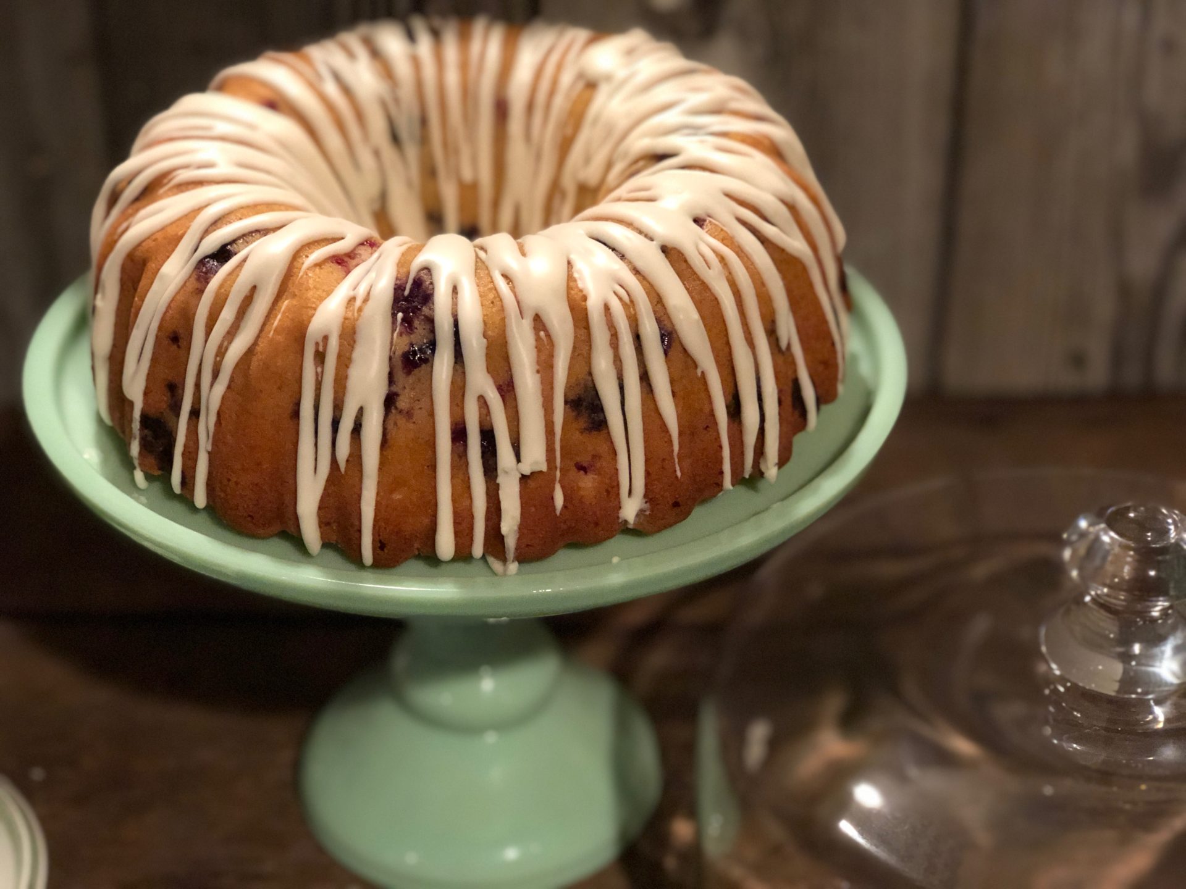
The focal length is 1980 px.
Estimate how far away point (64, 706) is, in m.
0.826
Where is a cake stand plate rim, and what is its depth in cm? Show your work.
Position in the image: (444, 581)
Endpoints: (88, 504), (865, 468)
Apparent span = √((865 − 88)² + (504 − 468)²) = 778 px
Real span ≈ 24.8 cm
Distance from the camera = focal length × real span / apparent span = 1980 × 24.8 / 778 = 63.1 cm
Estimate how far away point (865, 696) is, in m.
0.700
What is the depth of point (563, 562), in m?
0.641
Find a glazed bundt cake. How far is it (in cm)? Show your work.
Position in the image: (465, 291)
Endpoints: (97, 302), (839, 273)
Apparent span = √((839 − 97)² + (302 − 273)²) = 743 px
Real span ≈ 24.2 cm
Distance from the camera = focal length × real span / apparent span = 1980 × 24.2 / 743 = 64.5 cm
